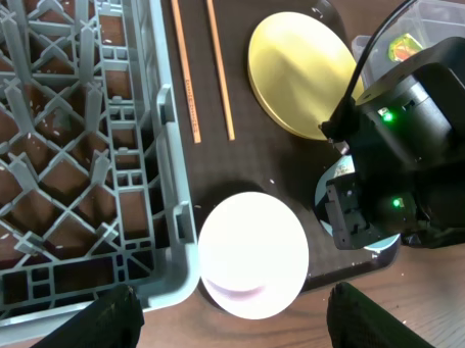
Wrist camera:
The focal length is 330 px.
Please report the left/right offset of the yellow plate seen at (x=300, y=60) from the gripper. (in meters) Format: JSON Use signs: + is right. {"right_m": 0.097}
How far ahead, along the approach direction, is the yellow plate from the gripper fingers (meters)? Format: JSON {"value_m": 0.412}
